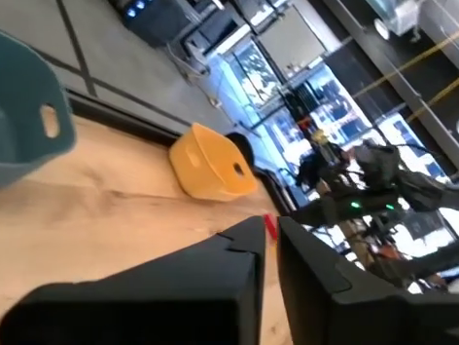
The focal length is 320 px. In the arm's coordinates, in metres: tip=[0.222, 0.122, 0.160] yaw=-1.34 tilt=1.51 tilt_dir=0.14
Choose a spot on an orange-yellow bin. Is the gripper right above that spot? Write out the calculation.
Orange-yellow bin: at (211, 168)
Where the gripper would land: below the image
Offset right in the image ≈ 0.058 m
Offset up in the image ≈ 0.296 m
Image right, in the arm's axes = (cos(yaw), sin(yaw)) = (cos(-1.34), sin(-1.34)) = (0.229, -0.973)
Image up, in the arm's axes = (-sin(yaw), cos(yaw)) = (0.973, 0.229)
Move = offset right * image right + offset up * image up = 0.058 * (0.229, -0.973) + 0.296 * (0.973, 0.229) = (0.301, 0.011) m
New position = tip + move = (0.222, 0.122) + (0.301, 0.011) = (0.523, 0.133) m
Distance to move = sqrt(0.301^2 + 0.011^2) = 0.301 m
Lined up (within 0.02 m)? 0.301 >= 0.02, so no
